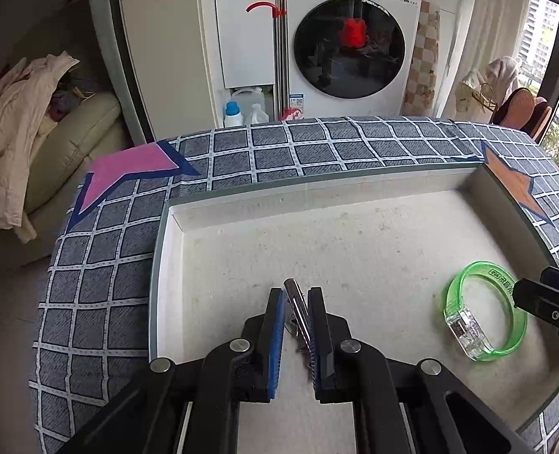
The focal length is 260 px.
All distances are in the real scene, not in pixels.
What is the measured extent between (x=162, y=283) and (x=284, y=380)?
91 mm

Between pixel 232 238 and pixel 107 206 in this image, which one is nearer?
pixel 232 238

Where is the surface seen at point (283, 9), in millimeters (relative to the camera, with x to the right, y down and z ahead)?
(-1, -721, 630)

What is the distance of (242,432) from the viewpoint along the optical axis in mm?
109

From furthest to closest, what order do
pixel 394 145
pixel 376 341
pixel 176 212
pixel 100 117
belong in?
pixel 100 117, pixel 394 145, pixel 176 212, pixel 376 341

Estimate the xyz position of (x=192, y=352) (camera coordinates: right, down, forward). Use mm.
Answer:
(-55, 77, 140)

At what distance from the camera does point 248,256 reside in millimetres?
181

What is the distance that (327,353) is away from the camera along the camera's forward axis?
7.1cm

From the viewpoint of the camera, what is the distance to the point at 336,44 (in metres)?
0.86

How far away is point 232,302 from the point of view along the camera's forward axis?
0.16m

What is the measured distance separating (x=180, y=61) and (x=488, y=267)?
0.90 meters

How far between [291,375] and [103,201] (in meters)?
0.25

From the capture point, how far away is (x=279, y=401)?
0.393 ft

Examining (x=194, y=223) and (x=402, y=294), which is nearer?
(x=402, y=294)

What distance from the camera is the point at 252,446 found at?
0.339 ft

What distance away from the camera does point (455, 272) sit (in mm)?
160

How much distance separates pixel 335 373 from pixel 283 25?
3.099 feet

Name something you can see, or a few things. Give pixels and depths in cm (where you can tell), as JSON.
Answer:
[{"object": "silver hair clip", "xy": [300, 318], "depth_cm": 14.3}, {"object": "green bangle", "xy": [485, 312]}, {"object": "checked tabletop", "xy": [98, 261], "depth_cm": 19.0}, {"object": "shallow grey-green tray", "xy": [160, 236], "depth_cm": 15.9}]
